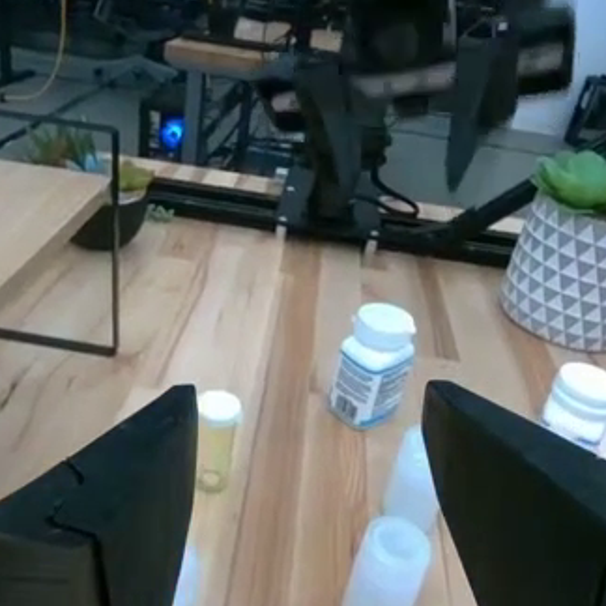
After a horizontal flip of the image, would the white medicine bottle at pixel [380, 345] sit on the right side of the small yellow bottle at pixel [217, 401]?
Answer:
no
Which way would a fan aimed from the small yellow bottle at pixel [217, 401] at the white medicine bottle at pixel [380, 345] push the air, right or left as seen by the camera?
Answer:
right
